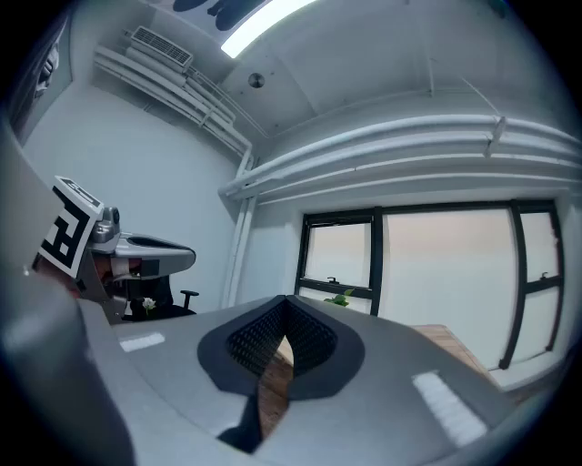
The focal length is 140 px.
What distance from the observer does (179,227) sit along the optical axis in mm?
1542

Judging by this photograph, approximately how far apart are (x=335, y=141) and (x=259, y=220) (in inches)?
59.88

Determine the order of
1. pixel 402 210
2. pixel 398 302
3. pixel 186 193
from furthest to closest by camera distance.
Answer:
1. pixel 186 193
2. pixel 402 210
3. pixel 398 302

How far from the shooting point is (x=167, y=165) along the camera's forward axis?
4.509 ft

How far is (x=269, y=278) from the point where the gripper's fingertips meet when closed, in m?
1.657

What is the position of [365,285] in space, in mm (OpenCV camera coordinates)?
(800, 588, 1296)

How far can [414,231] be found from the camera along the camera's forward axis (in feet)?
3.687

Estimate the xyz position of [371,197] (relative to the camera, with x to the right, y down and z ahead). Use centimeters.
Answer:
(77.9, -31.3, 118.0)

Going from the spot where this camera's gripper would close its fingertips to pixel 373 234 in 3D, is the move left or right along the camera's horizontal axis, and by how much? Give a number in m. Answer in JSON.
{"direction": "right", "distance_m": 0.899}

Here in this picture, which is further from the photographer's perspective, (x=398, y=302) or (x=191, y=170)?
(x=191, y=170)

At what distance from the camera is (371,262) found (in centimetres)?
129.6

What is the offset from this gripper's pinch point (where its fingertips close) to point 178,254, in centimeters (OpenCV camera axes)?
(-12.5, -2.4, 3.1)

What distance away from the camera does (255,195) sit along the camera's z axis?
1.891 metres

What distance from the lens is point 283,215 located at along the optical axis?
1.813 metres

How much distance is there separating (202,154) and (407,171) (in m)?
2.640

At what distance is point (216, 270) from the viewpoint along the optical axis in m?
1.921

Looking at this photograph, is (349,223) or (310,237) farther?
(310,237)

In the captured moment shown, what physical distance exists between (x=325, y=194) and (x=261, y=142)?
5.671 feet

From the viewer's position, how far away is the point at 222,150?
6.635 feet

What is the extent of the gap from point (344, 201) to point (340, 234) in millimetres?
417

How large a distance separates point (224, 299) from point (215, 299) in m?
0.226

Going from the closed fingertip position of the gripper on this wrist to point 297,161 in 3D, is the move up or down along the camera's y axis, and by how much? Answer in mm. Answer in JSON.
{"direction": "up", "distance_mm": 680}

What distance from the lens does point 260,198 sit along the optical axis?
210.1 cm

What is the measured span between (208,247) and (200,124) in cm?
181.9

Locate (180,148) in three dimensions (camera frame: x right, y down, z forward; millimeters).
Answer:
(-1554, -1155, 1486)

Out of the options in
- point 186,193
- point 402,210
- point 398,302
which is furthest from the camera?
point 186,193
